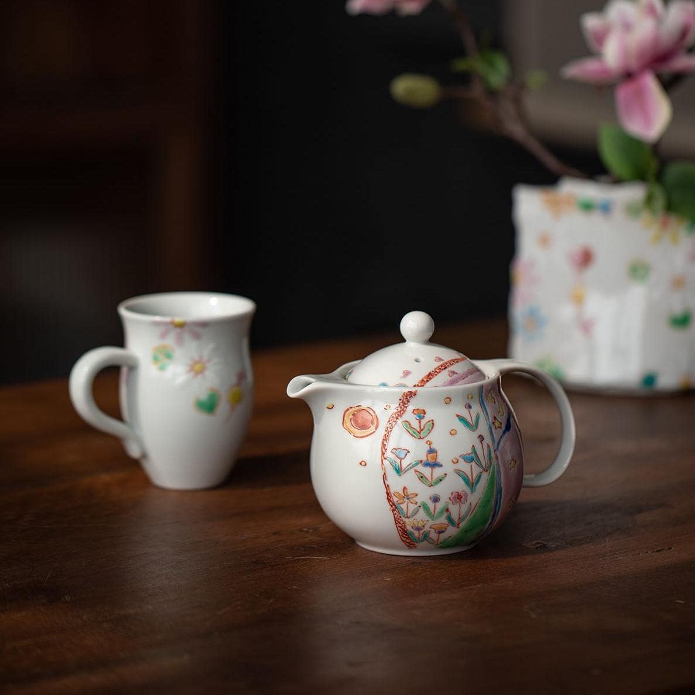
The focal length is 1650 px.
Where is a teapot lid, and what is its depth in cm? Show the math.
Position in the image: (415, 360)
Opposite edges: (348, 372), (468, 358)
Size in pixels = sqrt((468 - 348)^2 + (372 - 358)^2) = 121 px
Real size: about 6.5 cm
Distance from the camera = focal length * real size / size in pixels = 1650 * 6.5 / 121 = 88.6 cm
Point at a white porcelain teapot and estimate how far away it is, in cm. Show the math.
Position in the image: (420, 445)
Opposite edges: (314, 439), (571, 452)
Size in pixels = sqrt((571 - 314)^2 + (452 - 439)^2) = 257 px
Real size: about 13.6 cm
Distance from the camera = focal length * real size / size in pixels = 1650 * 13.6 / 257 = 87.3 cm
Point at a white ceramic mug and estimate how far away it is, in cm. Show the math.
Position in the image: (177, 385)
Opposite edges: (170, 487), (183, 292)
Size in pixels = sqrt((183 - 170)^2 + (487 - 292)^2) = 195 px
Real size: about 11.8 cm
Distance from the camera = focal length * real size / size in pixels = 1650 * 11.8 / 195 = 99.8 cm
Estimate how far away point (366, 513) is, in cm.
87.6
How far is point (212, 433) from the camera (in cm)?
99.8
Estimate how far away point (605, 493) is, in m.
0.997
